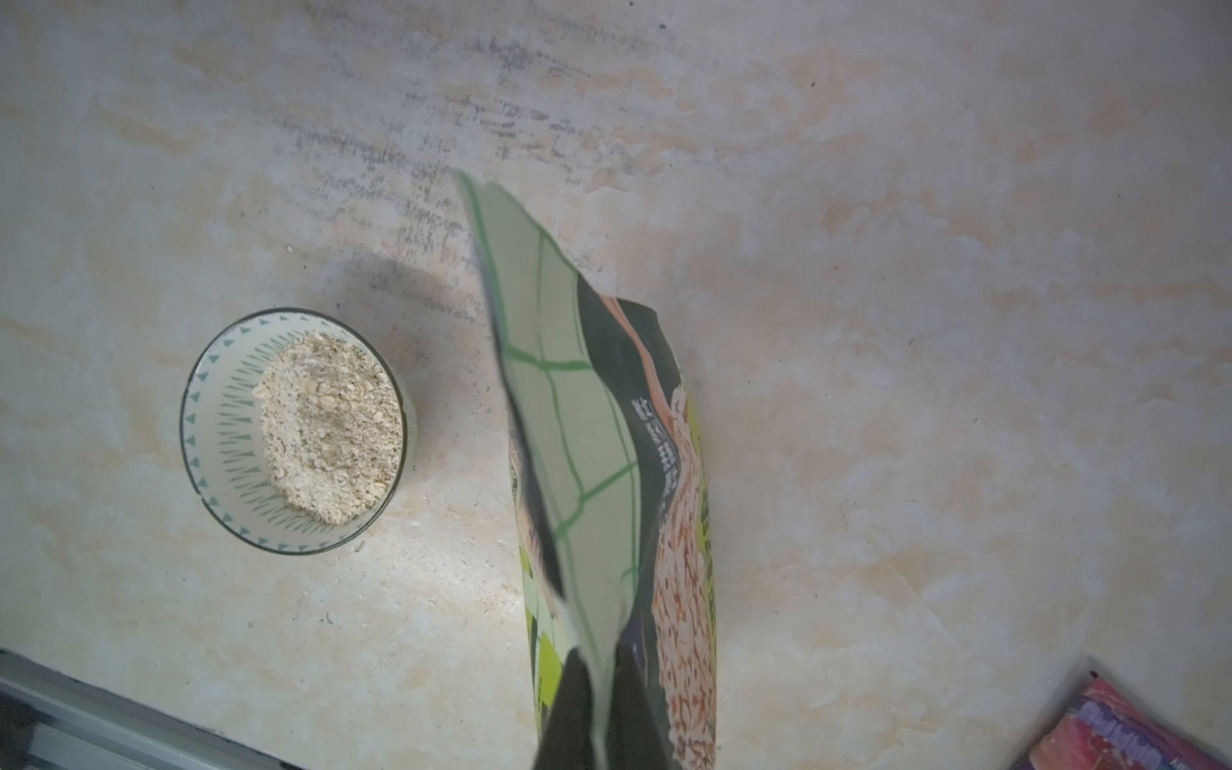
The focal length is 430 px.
How far away does the small round breakfast bowl at [220, 426] sit from the point where this was shot (cm)? Round it.
22

What's the as-the-crow-flies distance from the small round breakfast bowl at [220, 426] to the oats at [328, 426] (cm)? Round it.
5

From this vantage point, how far off is the oats at [328, 426] (cm)? Round it.
23

